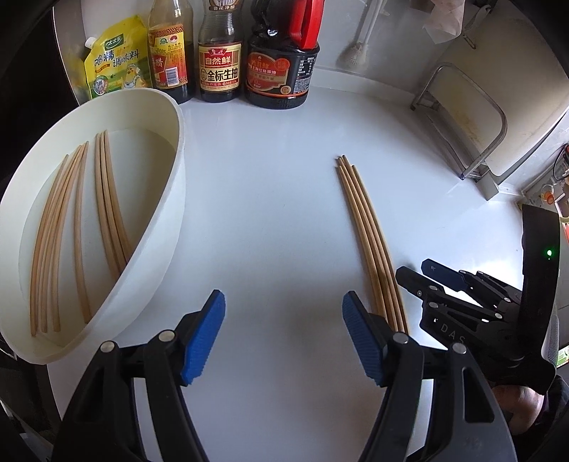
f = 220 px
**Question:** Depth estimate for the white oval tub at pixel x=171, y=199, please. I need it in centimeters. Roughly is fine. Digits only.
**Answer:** 12

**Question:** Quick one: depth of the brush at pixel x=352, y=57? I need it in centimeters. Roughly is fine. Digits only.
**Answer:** 27

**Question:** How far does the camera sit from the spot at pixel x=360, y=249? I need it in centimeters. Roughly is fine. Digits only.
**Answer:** 21

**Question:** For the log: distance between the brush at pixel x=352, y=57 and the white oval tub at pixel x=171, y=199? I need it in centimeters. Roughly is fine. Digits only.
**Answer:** 39

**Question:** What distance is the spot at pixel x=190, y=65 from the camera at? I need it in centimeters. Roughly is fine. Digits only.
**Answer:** 22

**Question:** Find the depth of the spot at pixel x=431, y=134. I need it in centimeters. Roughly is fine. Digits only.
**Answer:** 35

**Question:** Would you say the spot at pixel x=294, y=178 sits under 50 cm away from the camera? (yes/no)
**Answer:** Yes

